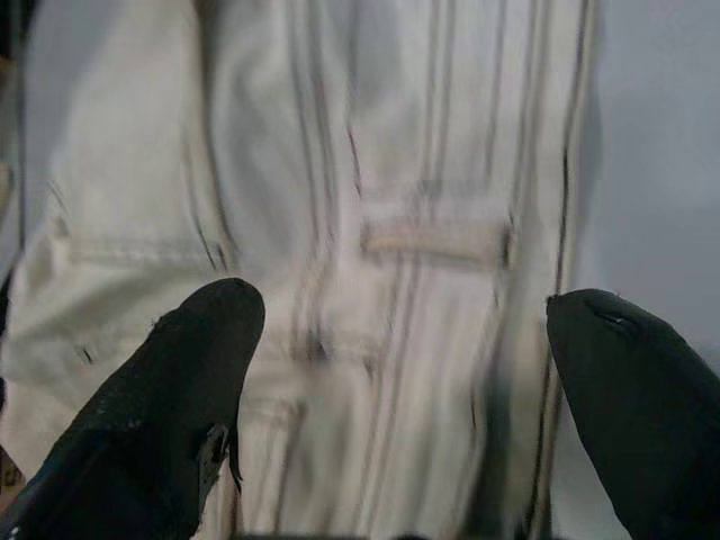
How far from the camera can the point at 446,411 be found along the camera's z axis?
118mm

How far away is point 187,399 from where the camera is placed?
6.6cm

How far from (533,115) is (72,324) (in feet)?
0.643

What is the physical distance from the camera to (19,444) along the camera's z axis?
0.848ft

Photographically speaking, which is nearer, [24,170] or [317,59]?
[317,59]

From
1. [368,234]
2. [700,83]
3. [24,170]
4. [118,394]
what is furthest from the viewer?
[24,170]

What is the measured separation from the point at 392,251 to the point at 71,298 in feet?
0.462

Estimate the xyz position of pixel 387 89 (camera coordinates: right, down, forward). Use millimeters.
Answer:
(8, -59, 148)

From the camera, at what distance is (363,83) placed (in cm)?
15.0

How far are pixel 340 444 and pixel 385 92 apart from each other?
0.111m

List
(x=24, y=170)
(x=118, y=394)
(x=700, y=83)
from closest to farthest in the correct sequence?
(x=118, y=394) → (x=700, y=83) → (x=24, y=170)

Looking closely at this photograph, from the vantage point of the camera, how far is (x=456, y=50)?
0.137 m

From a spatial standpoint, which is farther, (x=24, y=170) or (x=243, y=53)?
(x=24, y=170)

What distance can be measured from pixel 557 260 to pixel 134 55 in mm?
187

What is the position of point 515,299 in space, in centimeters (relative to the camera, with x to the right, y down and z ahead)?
(3.9, 0.7, 11.8)

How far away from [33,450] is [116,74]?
0.207m

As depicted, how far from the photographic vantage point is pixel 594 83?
11.4 centimetres

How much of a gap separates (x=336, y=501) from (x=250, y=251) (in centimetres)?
8.6

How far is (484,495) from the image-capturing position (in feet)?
0.372

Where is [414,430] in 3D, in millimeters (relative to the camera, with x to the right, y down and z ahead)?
(14, 42, 122)

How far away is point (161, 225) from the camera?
16.6cm

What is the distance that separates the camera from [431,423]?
12.0 cm

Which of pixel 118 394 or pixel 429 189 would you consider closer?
pixel 118 394
